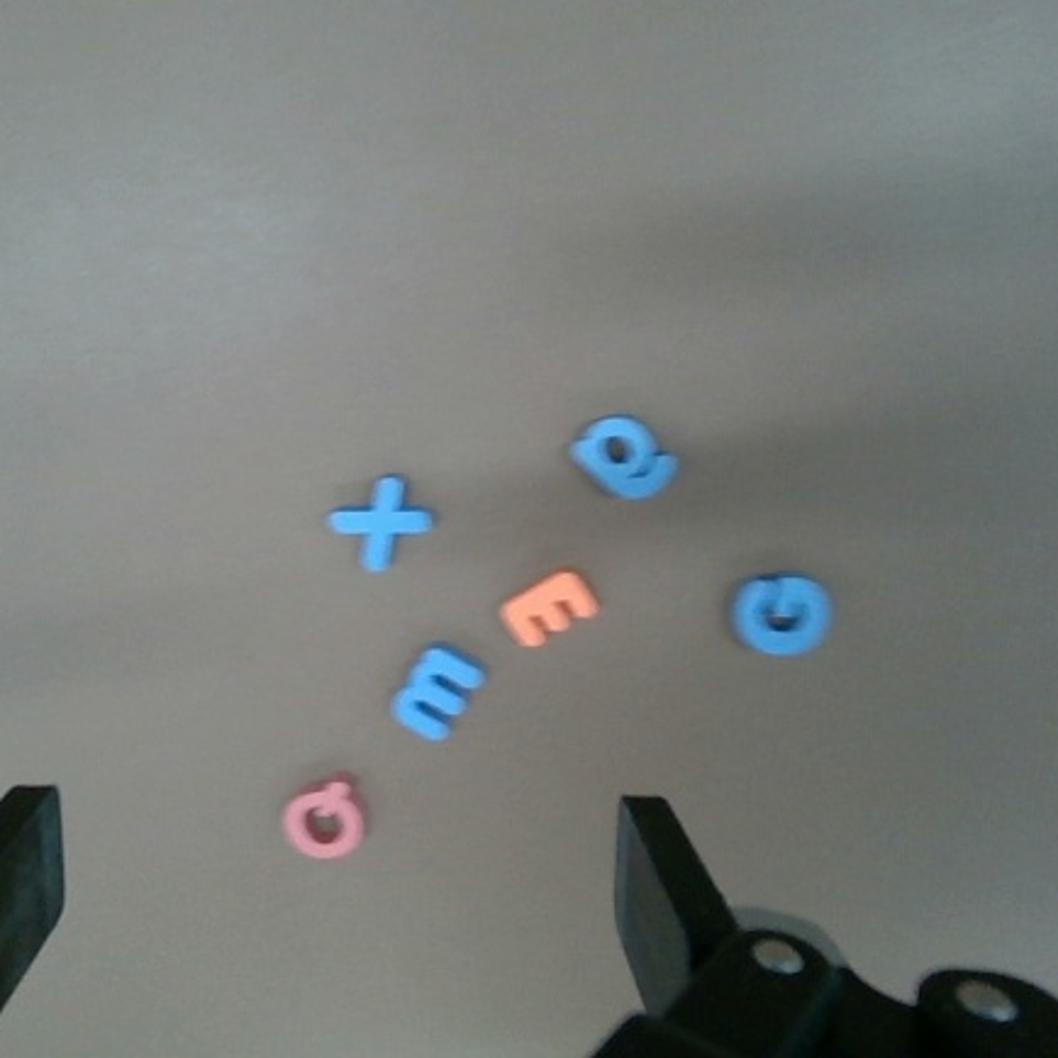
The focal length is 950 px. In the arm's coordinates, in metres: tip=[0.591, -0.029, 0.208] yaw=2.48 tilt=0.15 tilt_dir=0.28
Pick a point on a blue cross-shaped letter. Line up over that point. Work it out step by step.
Blue cross-shaped letter: pixel (383, 520)
Spot straight below the gripper: (421, 532)
Gap right in the picture ≈ -0.014 m
Gap up in the picture ≈ 0.004 m
Picture right, in the arm's axes = (cos(yaw), sin(yaw)) = (cos(2.48), sin(2.48)) = (-0.789, 0.614)
Picture up, in the arm's axes = (-sin(yaw), cos(yaw)) = (-0.614, -0.789)
Move = gap right × picture right + gap up × picture up = -0.014 × (-0.789, 0.614) + 0.004 × (-0.614, -0.789) = (0.009, -0.012) m
New position = tip + move = (0.591, -0.029) + (0.009, -0.012) = (0.600, -0.041) m
Distance to move = √(0.009² + (-0.012)²) = 0.015 m
Lined up already (within 0.02 m)? 0.015 < 0.02, so yes
